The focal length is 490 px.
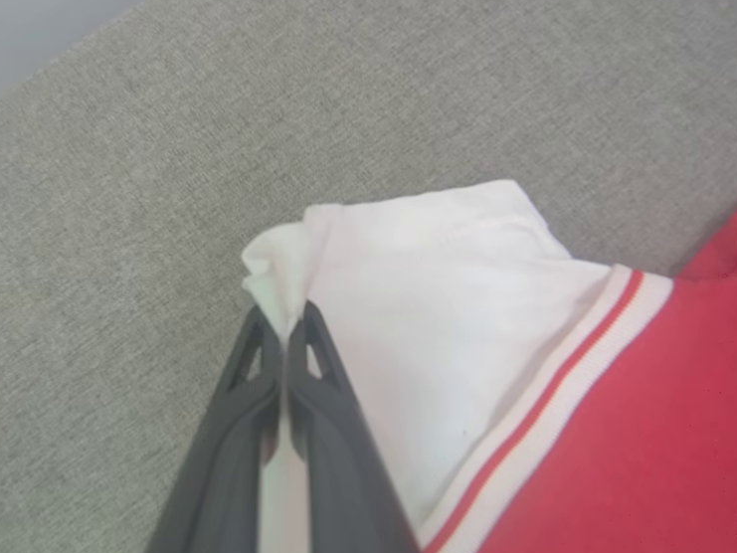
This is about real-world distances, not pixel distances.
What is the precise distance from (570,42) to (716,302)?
0.368ft

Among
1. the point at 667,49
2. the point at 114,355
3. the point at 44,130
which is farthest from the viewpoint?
the point at 667,49

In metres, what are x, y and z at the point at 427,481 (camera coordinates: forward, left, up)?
(0.157, -0.019, -0.065)

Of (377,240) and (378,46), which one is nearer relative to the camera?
(377,240)

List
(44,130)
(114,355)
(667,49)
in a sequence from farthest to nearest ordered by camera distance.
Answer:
1. (667,49)
2. (44,130)
3. (114,355)

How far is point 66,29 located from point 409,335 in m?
0.30

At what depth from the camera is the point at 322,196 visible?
17.6cm

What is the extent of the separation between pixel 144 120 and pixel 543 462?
18.9cm

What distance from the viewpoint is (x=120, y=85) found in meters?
0.18

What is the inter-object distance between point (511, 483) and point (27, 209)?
0.20 m

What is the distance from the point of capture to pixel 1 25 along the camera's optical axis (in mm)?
258

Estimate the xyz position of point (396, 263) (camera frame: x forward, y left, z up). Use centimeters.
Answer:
(17.3, -1.0, 0.5)

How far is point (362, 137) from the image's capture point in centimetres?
18.3

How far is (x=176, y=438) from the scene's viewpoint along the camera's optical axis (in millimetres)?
152

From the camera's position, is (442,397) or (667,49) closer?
(442,397)

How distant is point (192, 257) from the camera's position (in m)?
0.17

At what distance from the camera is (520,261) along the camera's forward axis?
0.18m

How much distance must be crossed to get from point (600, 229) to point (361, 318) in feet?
0.30

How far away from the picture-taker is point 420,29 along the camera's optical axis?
0.20 meters

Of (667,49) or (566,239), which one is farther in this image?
(667,49)

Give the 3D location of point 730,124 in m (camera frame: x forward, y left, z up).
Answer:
(0.201, -0.139, 0.058)

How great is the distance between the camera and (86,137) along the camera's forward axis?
0.583 feet

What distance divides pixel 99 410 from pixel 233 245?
0.07m
